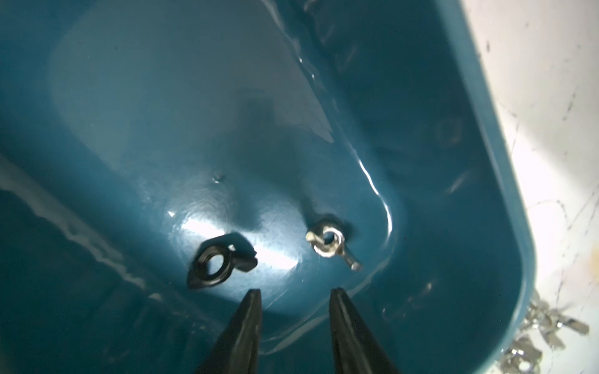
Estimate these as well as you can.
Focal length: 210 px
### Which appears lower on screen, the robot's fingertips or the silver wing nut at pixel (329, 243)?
the robot's fingertips

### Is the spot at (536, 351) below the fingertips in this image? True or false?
true

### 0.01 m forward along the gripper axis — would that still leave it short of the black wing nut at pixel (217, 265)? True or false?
true

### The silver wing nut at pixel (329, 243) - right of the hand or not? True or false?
true

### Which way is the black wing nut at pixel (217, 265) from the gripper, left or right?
left

